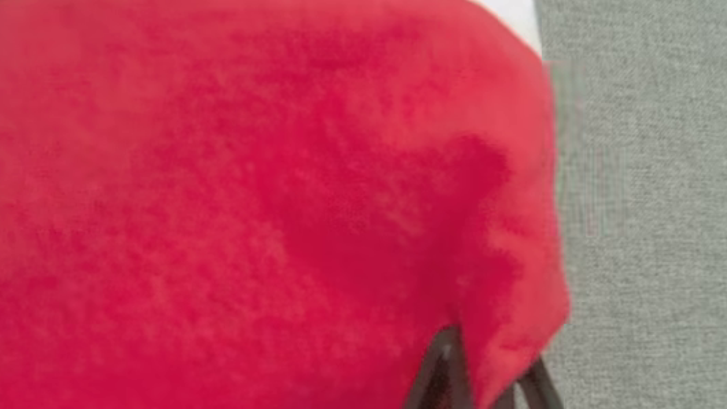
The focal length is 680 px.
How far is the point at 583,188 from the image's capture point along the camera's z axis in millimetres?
166

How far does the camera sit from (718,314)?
0.530ft

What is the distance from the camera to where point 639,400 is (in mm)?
151

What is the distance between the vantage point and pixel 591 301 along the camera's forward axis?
157 mm

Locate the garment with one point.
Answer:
(56,249)

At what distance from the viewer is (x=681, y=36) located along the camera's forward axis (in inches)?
7.39

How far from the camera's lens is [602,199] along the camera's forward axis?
6.55 inches
